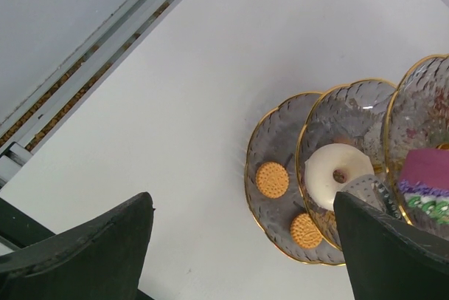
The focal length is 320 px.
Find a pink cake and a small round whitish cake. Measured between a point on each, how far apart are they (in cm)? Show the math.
Pink cake: pixel (439, 174), depth ≈ 21.3 cm
Small round whitish cake: pixel (338, 163), depth ≈ 30.6 cm
Difference across the image ≈ 4.3 cm
Depth difference = 30.6 − 21.3 = 9.3 cm
Straight-line distance = √(difference across the image² + depth difference²) = √(4.3² + 9.3²) = 10.2 cm
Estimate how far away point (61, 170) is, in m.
0.375
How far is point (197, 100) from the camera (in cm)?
43.4
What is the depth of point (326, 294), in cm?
44.9
